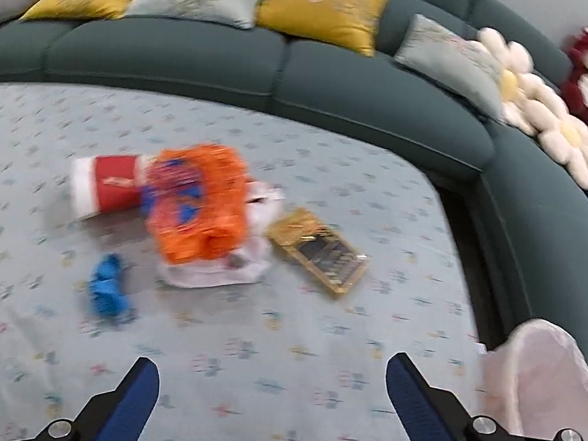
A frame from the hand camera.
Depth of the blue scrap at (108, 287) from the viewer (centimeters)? 24
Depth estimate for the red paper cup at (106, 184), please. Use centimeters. 27
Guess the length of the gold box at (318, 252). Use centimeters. 10
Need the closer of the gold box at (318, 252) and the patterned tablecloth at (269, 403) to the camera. patterned tablecloth
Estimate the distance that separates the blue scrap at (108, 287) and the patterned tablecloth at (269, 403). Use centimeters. 15
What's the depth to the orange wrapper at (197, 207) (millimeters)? 272
